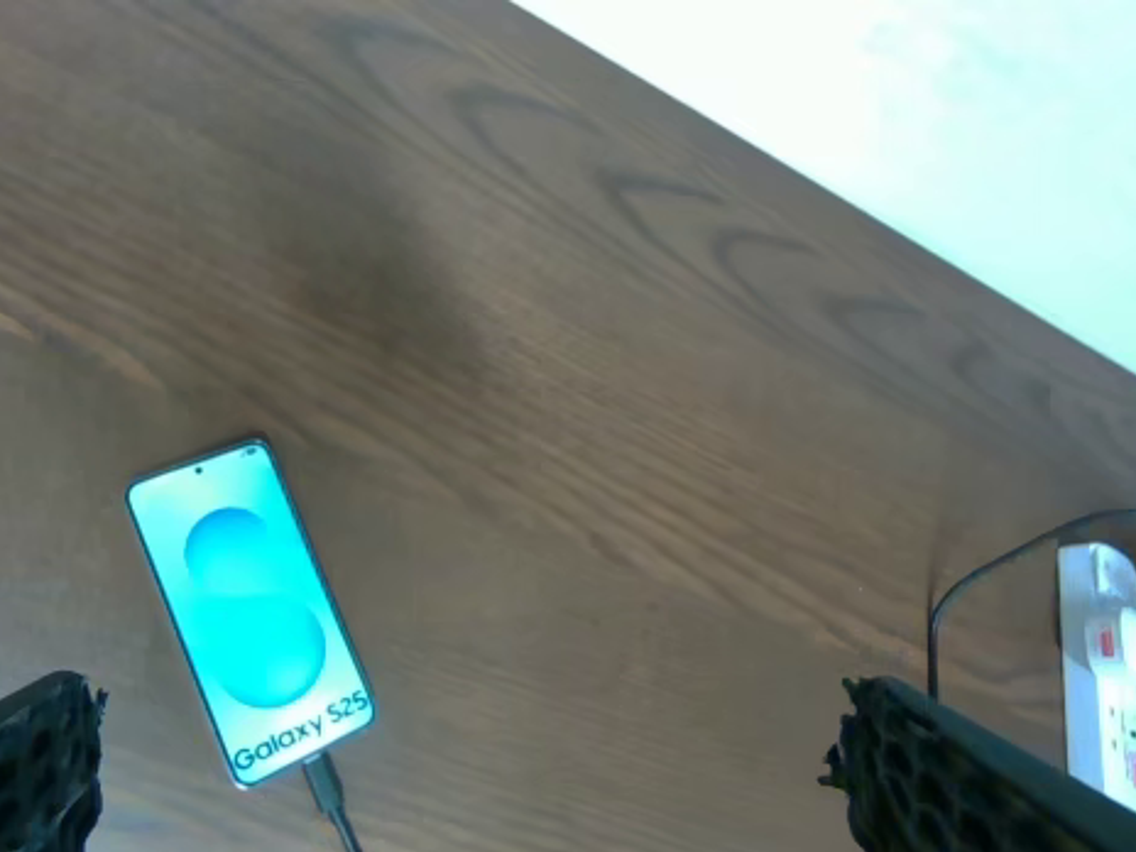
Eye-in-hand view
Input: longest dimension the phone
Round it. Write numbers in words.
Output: Six inches.
